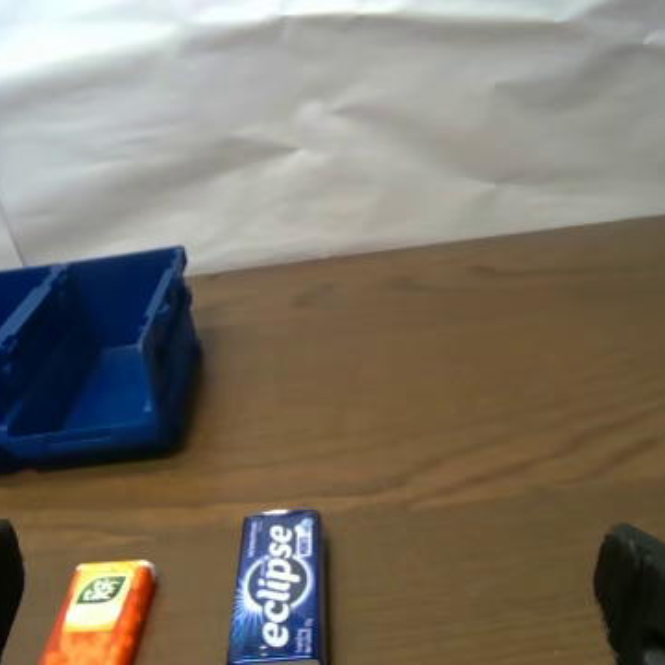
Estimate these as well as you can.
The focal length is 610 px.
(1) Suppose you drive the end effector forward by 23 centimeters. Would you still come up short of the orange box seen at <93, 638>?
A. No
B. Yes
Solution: A.
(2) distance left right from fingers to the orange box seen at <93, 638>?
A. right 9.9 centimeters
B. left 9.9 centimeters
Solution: B.
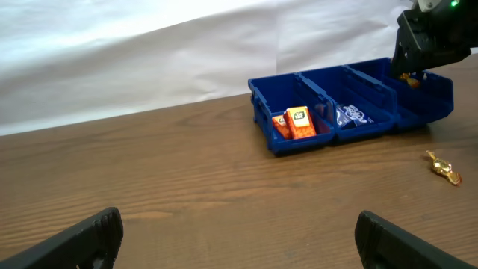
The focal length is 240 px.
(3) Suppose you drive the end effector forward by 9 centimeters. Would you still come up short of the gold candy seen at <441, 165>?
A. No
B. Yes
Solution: B.
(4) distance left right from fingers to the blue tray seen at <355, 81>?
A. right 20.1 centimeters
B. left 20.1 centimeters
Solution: A.
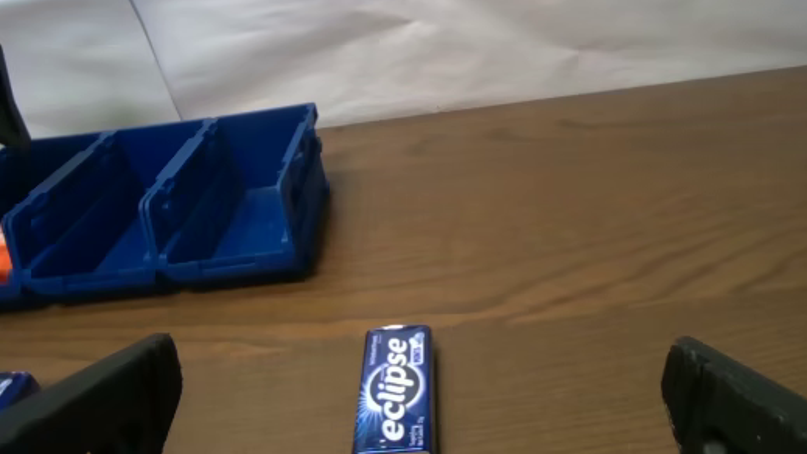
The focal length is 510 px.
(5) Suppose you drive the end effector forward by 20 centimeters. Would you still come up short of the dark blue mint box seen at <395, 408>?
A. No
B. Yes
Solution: A.
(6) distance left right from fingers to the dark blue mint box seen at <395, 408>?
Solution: left 1.8 centimeters
